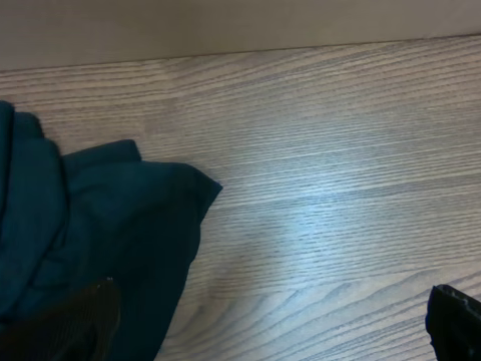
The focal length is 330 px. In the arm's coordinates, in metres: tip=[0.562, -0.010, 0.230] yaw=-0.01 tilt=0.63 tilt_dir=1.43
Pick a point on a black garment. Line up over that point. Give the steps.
Black garment: pixel (87, 216)
Where the gripper would land: (249, 253)
Gap right in the image ≈ -0.152 m
Gap up in the image ≈ 0.033 m
Image right, in the arm's axes = (cos(yaw), sin(yaw)) = (cos(-0.01), sin(-0.01)) = (1.000, -0.010)
Image up, in the arm's axes = (-sin(yaw), cos(yaw)) = (0.010, 1.000)
Move = gap right × image right + gap up × image up = -0.152 × (1.000, -0.010) + 0.033 × (0.010, 1.000) = (-0.152, 0.035) m
New position = tip + move = (0.562, -0.010) + (-0.152, 0.035) = (0.410, 0.025) m
Length of the move = √((-0.152)² + 0.035²) = 0.156 m
Lined up already (within 0.02 m)? 0.156 ≥ 0.02, so no
